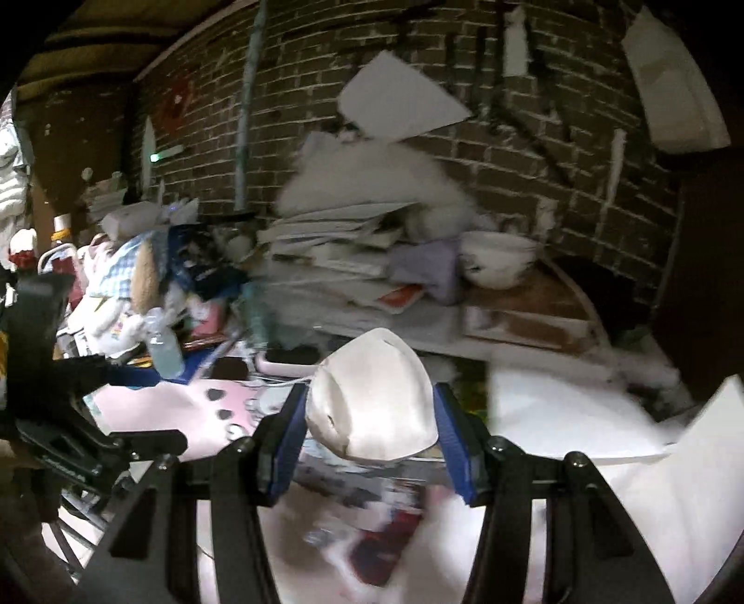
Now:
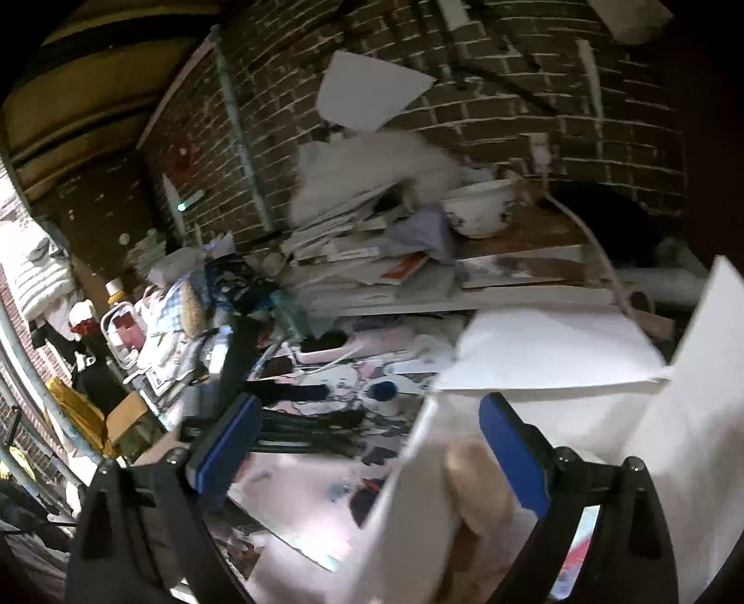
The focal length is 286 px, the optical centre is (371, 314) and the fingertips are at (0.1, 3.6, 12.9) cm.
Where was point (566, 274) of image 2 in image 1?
[565, 344]
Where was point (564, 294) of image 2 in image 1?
[568, 364]
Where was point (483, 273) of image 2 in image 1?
[487, 325]
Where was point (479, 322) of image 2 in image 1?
[500, 379]
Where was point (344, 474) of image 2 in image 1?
[320, 515]
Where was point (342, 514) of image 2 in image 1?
[327, 563]
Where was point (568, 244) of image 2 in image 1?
[573, 317]
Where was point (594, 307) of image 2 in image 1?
[594, 382]
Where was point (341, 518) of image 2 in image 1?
[325, 567]
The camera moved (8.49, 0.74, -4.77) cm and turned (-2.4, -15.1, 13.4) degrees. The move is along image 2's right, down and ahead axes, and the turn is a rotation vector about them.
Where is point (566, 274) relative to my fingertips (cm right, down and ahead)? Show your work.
In image 1: (565, 344)
Lens distortion: too large to triangulate
Estimated depth ~ 25.5 cm
Right of the camera ~ 21.1 cm
Down from the camera ~ -4.3 cm
Offset = (right, down, depth) - fingertips = (21.1, -4.3, 25.5) - (0.1, 3.6, 12.9) = (21.0, -7.9, 12.6) cm
Would closing now pinch that exact spot? no
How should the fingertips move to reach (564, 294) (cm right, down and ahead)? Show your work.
In image 1: (568, 364)
Lens distortion: too large to triangulate
Estimated depth ~ 22.9 cm
Right of the camera ~ 18.6 cm
Down from the camera ~ -1.9 cm
Offset = (right, down, depth) - fingertips = (18.6, -1.9, 22.9) - (0.1, 3.6, 12.9) = (18.5, -5.5, 10.0) cm
Would closing now pinch that exact spot? no
